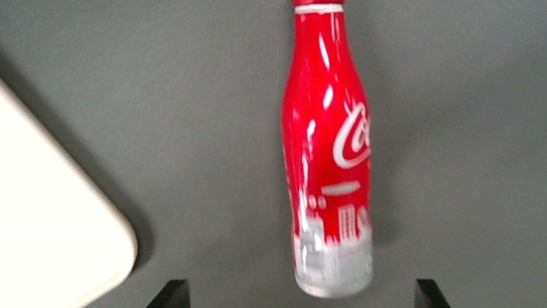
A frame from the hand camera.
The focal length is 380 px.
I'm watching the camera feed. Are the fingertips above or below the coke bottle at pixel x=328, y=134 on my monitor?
The fingertips appear below the coke bottle at pixel x=328, y=134 in the frame.

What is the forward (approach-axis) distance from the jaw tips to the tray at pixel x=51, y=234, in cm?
10.2 cm in the pointing direction.

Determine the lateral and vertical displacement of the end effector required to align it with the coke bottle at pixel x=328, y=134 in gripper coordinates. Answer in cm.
Aligning the claw with the coke bottle at pixel x=328, y=134 in the end effector's frame takes 1.2 cm to the right and 5.9 cm up.

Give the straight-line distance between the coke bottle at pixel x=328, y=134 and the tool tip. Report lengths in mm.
Around 75 mm to the coke bottle at pixel x=328, y=134.

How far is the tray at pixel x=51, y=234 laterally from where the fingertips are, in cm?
Roughly 17.6 cm to the left.

